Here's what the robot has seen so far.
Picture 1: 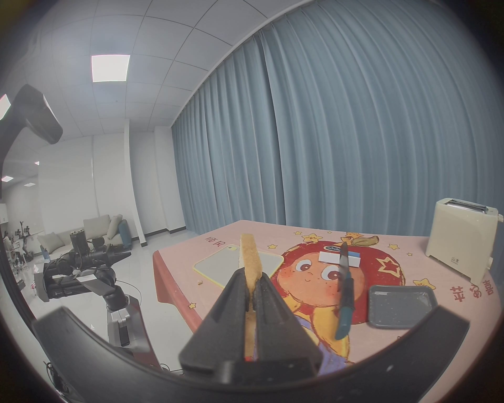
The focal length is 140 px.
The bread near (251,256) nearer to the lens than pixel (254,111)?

yes

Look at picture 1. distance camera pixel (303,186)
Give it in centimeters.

111.7

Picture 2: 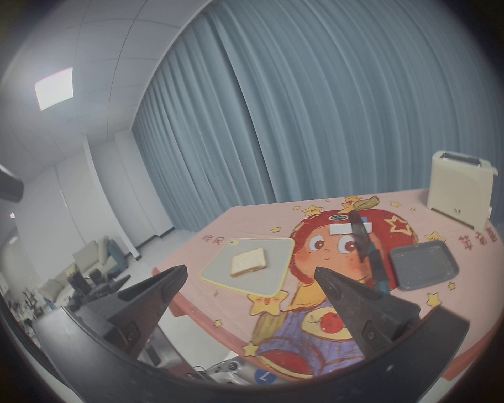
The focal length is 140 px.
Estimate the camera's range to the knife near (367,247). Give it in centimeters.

21.1

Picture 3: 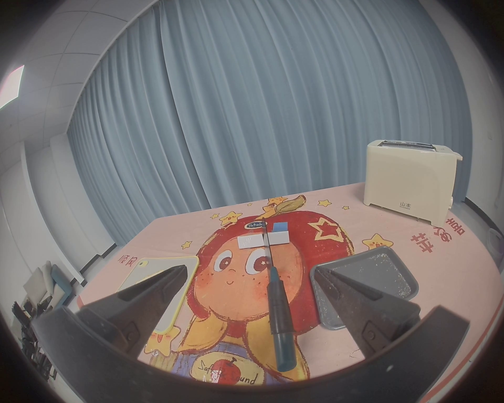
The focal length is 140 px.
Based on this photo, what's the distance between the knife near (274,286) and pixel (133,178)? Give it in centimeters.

179.8

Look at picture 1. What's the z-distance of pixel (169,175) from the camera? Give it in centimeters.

322.2

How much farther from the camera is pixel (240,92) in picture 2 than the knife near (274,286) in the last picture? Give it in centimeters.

83.1

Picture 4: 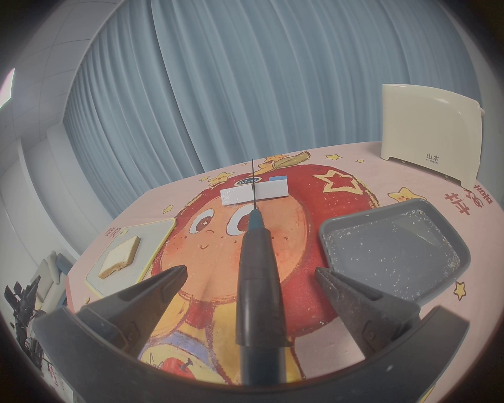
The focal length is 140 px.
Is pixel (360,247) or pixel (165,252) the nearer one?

pixel (360,247)

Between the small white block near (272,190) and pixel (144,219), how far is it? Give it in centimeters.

36.4

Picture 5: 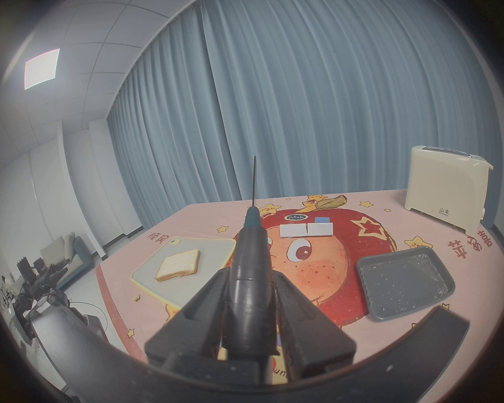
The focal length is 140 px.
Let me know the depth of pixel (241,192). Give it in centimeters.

114.5

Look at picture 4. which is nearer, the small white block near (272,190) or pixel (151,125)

small white block near (272,190)

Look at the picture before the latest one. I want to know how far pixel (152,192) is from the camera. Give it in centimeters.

55.5

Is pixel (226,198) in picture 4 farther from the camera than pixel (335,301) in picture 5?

yes

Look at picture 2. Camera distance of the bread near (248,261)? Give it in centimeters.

35.5

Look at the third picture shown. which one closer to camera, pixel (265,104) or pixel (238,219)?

pixel (238,219)

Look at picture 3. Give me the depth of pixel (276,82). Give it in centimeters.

69.0

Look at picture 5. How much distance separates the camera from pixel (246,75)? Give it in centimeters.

78.1

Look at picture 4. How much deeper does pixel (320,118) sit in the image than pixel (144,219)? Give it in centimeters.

37.4

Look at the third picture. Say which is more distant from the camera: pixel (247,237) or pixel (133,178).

pixel (133,178)

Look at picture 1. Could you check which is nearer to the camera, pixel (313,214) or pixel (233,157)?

pixel (313,214)

